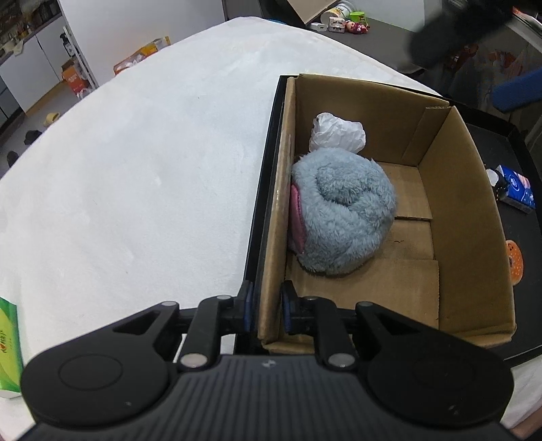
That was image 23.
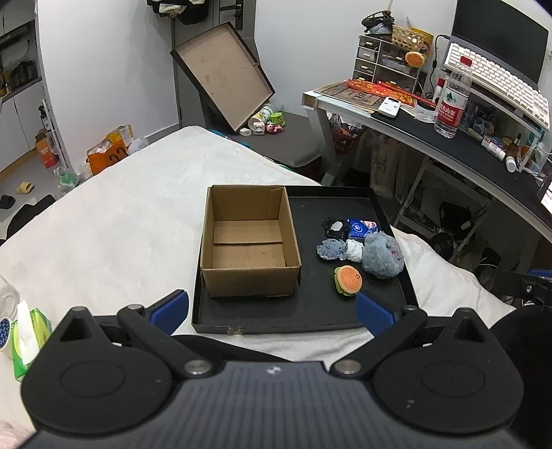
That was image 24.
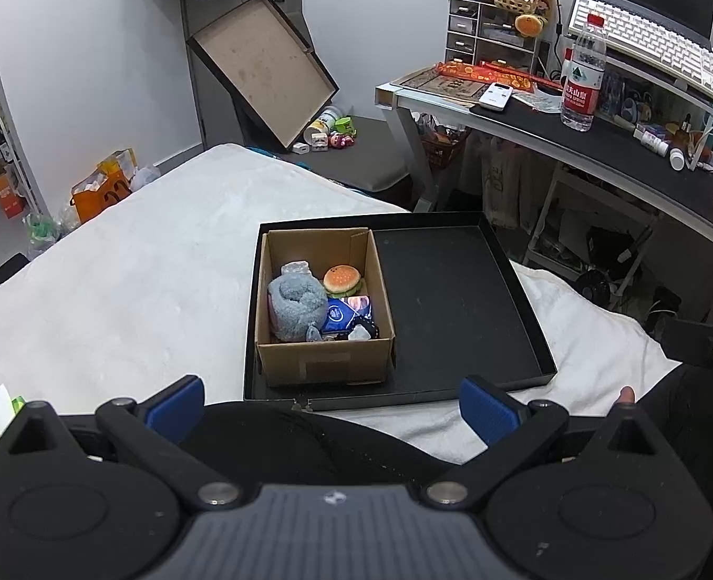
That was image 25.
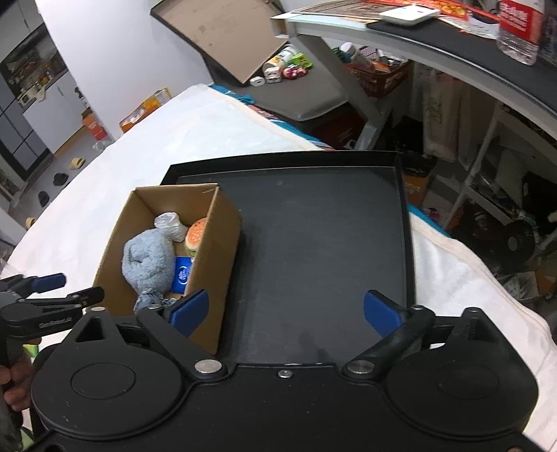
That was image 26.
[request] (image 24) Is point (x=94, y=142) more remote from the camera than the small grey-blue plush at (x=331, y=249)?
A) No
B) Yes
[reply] B
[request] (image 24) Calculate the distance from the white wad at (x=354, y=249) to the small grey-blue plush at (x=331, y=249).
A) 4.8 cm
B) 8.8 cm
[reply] A
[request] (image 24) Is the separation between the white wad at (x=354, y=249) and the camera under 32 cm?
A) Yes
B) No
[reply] B
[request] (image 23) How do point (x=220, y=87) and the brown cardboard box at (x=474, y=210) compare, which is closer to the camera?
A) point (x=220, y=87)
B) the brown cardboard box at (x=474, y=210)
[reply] B
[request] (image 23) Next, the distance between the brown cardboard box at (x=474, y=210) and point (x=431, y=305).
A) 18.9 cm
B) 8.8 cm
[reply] B
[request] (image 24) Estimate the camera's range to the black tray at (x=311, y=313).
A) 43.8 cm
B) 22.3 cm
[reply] A
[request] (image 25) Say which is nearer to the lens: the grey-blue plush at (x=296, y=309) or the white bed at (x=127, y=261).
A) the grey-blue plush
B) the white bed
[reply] A
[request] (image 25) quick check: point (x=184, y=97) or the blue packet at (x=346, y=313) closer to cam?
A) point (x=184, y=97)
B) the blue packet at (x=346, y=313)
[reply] B
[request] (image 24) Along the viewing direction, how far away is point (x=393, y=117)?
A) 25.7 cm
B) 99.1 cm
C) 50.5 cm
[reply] C
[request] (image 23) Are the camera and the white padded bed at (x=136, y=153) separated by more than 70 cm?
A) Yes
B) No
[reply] B
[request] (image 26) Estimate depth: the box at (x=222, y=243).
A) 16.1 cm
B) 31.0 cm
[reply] B
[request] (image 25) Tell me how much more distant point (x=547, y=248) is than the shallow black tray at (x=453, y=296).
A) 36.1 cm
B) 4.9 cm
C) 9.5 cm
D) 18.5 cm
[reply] A
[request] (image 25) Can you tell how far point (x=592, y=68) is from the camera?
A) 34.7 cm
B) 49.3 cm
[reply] B
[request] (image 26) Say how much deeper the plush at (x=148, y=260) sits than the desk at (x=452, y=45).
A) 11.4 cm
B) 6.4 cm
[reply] A
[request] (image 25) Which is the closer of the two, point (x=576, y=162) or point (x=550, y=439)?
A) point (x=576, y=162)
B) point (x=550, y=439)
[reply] B
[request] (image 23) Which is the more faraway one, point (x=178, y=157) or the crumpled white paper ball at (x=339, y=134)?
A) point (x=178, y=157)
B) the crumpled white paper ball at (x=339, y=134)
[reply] A
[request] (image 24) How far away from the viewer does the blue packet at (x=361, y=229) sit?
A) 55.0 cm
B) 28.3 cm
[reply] A
